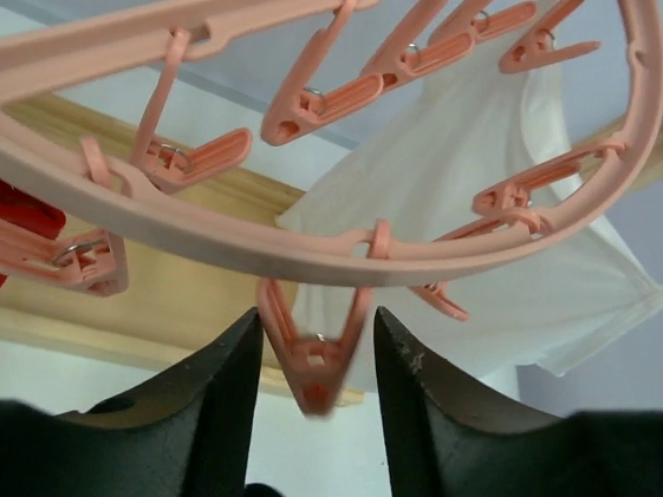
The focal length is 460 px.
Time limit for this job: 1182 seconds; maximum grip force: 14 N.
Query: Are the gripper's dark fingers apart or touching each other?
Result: Apart
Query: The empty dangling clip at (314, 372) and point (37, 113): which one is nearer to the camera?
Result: the empty dangling clip at (314, 372)
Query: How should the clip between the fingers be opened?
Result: Squeeze its two arms together gently
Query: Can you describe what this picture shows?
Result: A gripper's two dark fingers are around a clip on a salmon-pink plastic clip hanger, with white fabric and a wooden bar in the background.
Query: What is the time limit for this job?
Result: The time limit is 1182 seconds.
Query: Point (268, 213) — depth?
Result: around 58.6 cm
